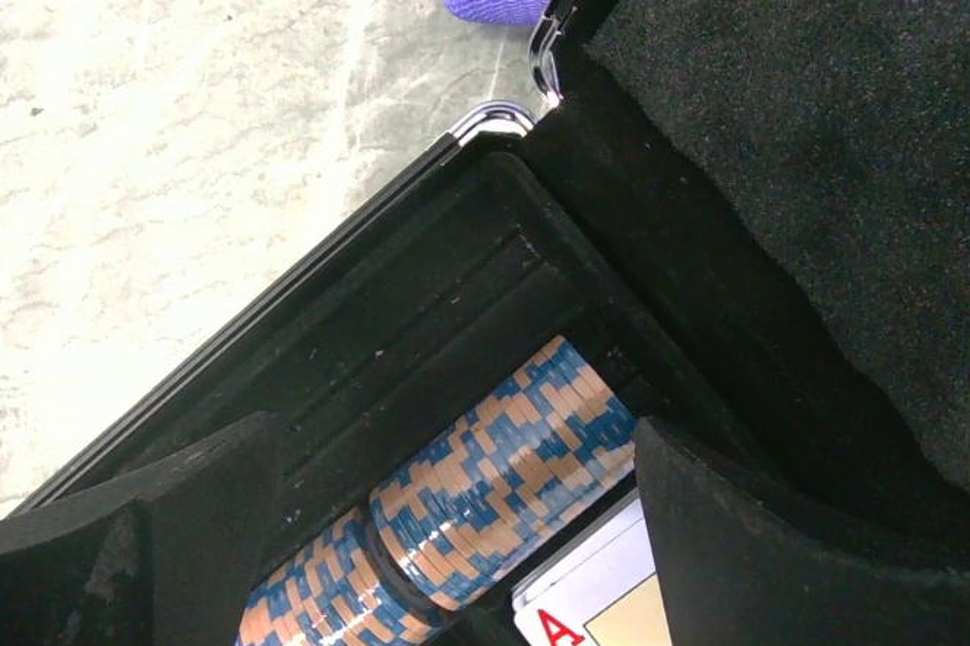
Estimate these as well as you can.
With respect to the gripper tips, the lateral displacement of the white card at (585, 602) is 3.5 cm right.
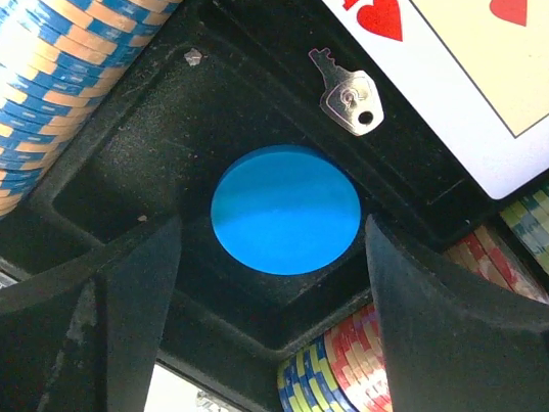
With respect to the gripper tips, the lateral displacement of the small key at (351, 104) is 2.5 cm right.
